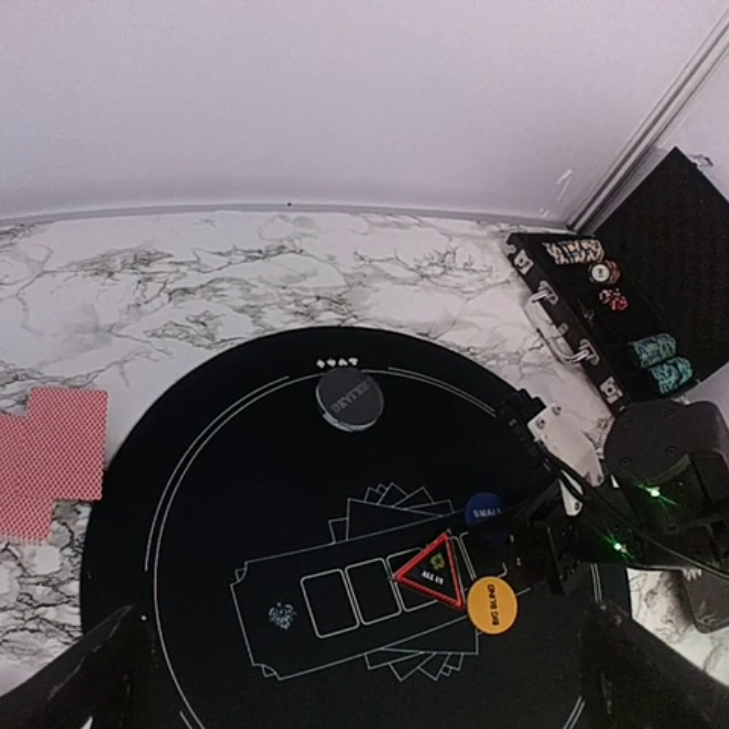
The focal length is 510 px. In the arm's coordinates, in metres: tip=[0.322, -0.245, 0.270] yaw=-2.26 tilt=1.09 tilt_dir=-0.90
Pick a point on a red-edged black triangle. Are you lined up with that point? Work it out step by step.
Red-edged black triangle: at (430, 573)
Spot straight below the gripper: (223, 673)
Offset right in the picture ~ 0.154 m
Offset up in the picture ~ 0.085 m
Picture right, in the arm's axes = (cos(yaw), sin(yaw)) = (cos(-2.26), sin(-2.26)) = (-0.636, -0.772)
Picture up, in the arm's axes = (-sin(yaw), cos(yaw)) = (0.772, -0.636)
Move = offset right * picture right + offset up * picture up = 0.154 * (-0.636, -0.772) + 0.085 * (0.772, -0.636) = (-0.032, -0.173) m
Goal = tip + move = (0.322, -0.245) + (-0.032, -0.173) = (0.290, -0.418) m
Distance to move = sqrt((-0.032)**2 + (-0.173)**2) = 0.176 m
Lined up (within 0.02 m)? 0.176 >= 0.02, so no
